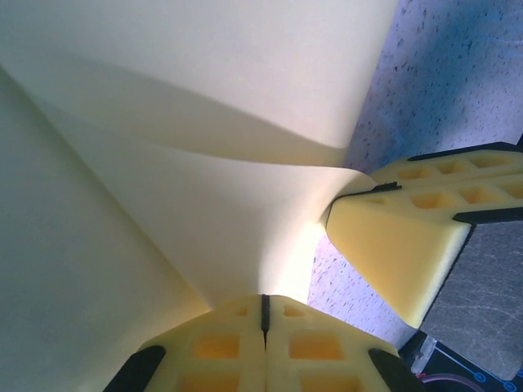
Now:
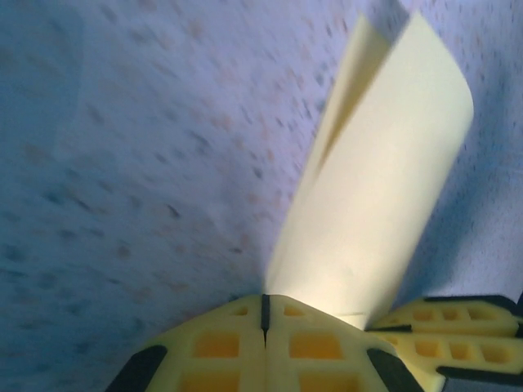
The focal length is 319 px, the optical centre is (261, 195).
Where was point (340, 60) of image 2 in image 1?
out of view
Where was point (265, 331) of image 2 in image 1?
on the gripper
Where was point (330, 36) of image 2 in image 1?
out of view
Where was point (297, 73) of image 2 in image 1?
out of view
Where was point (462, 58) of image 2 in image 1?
out of view
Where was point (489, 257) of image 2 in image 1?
[486, 114]
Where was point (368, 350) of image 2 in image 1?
on the gripper
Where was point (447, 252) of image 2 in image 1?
[432, 83]
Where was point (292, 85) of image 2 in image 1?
out of view
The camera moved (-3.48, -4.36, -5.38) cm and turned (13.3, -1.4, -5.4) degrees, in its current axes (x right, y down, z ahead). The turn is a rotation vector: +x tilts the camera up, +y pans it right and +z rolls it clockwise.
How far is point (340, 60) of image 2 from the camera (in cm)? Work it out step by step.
Same point in image 1: out of view, so can't triangulate
Estimated depth ≈ 8.5 cm
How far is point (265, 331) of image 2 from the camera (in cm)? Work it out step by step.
Same point in image 1: it moves with the camera, so can't triangulate
Estimated depth ≈ 6.9 cm
